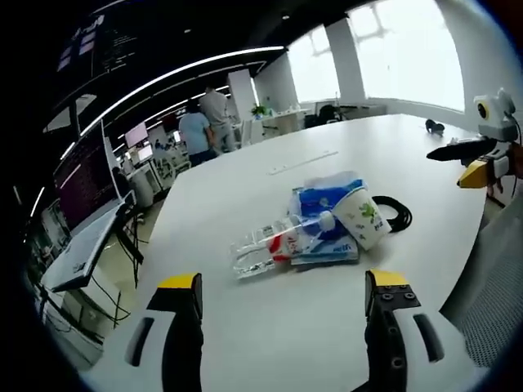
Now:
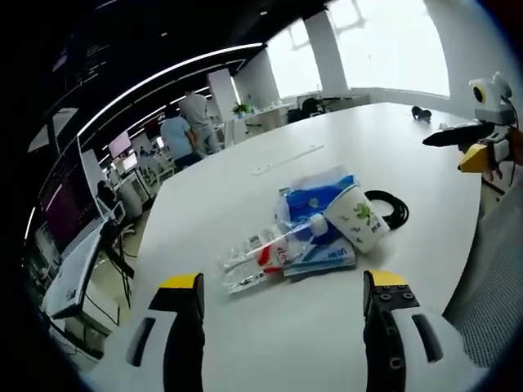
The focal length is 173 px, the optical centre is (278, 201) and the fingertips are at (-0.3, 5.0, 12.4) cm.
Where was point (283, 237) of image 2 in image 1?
[293, 229]
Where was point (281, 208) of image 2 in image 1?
[293, 205]
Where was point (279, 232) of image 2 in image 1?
[290, 223]
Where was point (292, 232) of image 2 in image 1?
[302, 225]
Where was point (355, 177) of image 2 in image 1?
[363, 181]
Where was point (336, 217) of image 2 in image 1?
[343, 215]
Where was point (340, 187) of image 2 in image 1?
[349, 189]
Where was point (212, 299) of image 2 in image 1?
[221, 283]
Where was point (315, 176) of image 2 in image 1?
[327, 178]
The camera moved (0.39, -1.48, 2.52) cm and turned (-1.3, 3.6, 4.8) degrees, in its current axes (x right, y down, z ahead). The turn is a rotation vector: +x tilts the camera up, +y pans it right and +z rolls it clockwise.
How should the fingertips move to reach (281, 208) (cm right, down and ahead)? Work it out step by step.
In image 1: (293, 205)
Lens distortion: small
Without the rotation = (293, 205) rotated by (1.3, -3.6, -4.8) degrees = (282, 200)
Disparity in y = 200 - 208 = -8 px, too small to triangulate
Depth ~ 34.1 cm
Right of the camera ~ 0.5 cm
Down from the camera ~ 1.5 cm
From the fingertips = (right, down, depth) - fingertips = (0.5, 1.5, 34.1) - (-0.3, 5.0, 12.4) = (0.8, -3.5, 21.7) cm
Between the fingers? no
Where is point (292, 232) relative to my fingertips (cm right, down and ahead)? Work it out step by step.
In image 1: (302, 225)
Lens distortion: small
Without the rotation = (302, 225) rotated by (1.3, -3.6, -4.8) degrees = (293, 219)
Disparity in y = 219 - 232 = -13 px
Pixels from centre = 219 - 201 = 18 px
Depth = (focal length * move down - pixels from centre * move ahead) / disparity = (173 * (-1.48) - 18 * 2.52) / (-13) = (-256.04 - 45.36) / (-13) = -301.4 / (-13) = 23.2 cm
Right of the camera = (x - centre x) * depth / focal length = (292 - 278) * 23.2 / 173 = 1.9 cm
Down from the camera = (y - centre y) * depth / focal length = (232 - 201) * 23.2 / 173 = 4.2 cm
From the fingertips = (right, down, depth) - fingertips = (1.9, 4.2, 23.2) - (-0.3, 5.0, 12.4) = (2.2, -0.8, 10.8) cm
Between the fingers? no
